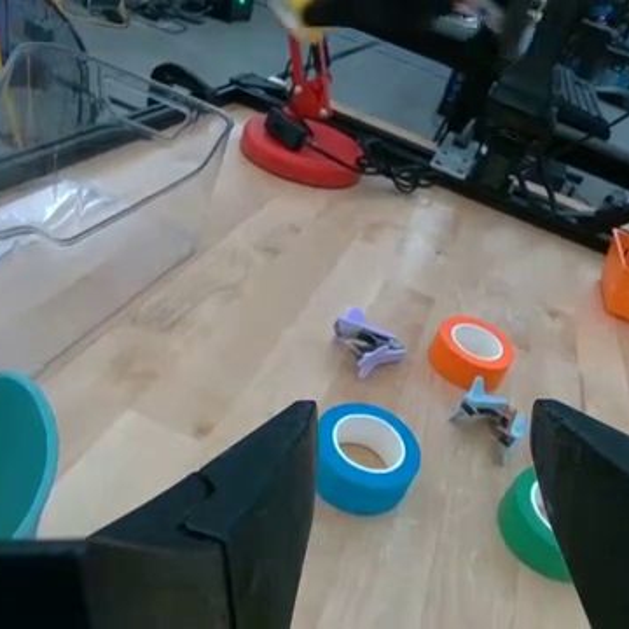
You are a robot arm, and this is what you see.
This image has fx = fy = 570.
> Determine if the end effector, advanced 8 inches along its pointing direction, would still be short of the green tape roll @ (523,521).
No
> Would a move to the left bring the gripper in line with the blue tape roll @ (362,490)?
Yes
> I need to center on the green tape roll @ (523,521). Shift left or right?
Right.
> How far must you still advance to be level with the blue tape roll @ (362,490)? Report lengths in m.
0.153 metres more.
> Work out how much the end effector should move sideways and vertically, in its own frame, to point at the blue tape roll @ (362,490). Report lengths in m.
Move 0.015 metres left and 0.130 metres down.
